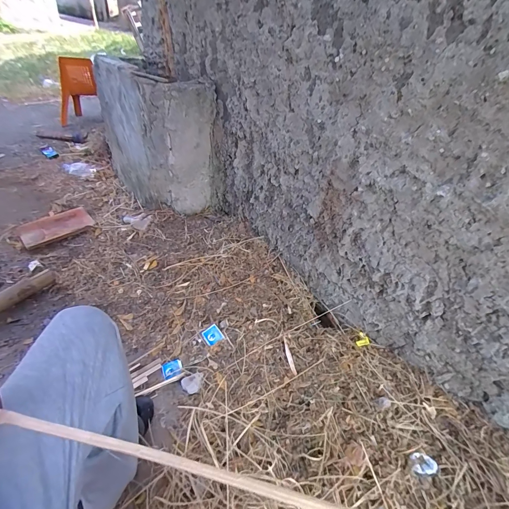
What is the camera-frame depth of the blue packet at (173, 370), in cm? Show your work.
Edges: (161, 372), (182, 365)
Physical size across the line of sight ≈ 6.9 cm
Apparent size = √((182 − 161)² + (372 − 365)²) = 22 px
Focal length ≈ 300 px
Depth = focal length × physical size ÷ apparent size = 300 × 6.9 ÷ 22 = 94.1 cm
